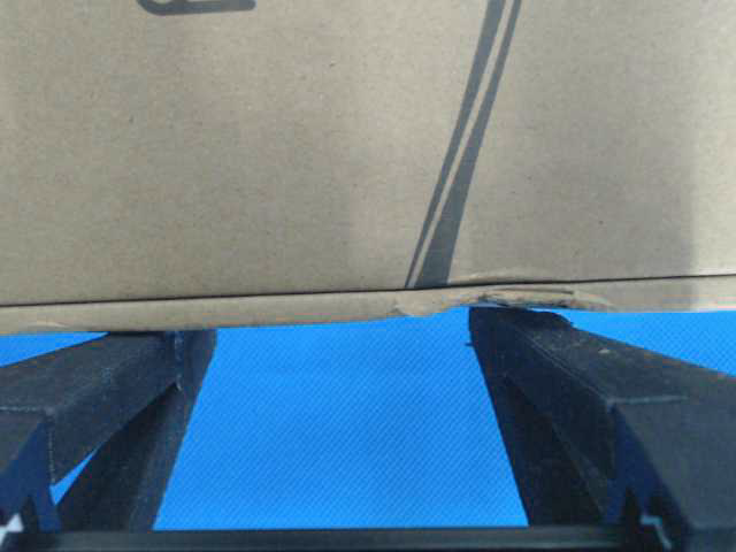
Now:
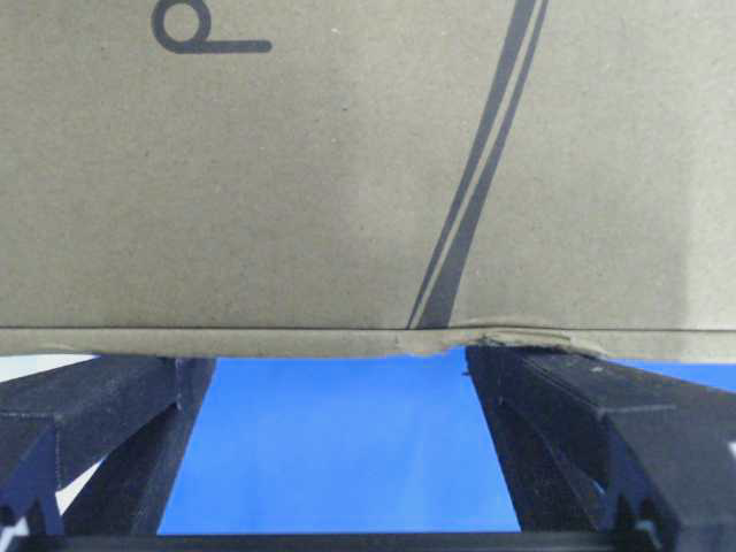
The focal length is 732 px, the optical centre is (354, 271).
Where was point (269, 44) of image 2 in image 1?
moved
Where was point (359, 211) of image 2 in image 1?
moved
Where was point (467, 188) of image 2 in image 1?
moved
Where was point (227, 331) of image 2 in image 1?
moved
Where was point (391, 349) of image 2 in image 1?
moved
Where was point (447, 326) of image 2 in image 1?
moved
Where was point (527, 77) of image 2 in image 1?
moved
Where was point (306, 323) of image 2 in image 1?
moved
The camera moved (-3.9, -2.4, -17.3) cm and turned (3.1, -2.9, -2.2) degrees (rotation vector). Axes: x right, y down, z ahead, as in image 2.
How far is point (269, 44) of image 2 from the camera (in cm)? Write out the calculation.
Match in image 1: it moved, so can't triangulate
Depth ≈ 11.7 cm
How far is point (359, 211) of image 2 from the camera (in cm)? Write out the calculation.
Match in image 1: it moved, so can't triangulate
Depth ≈ 12.0 cm
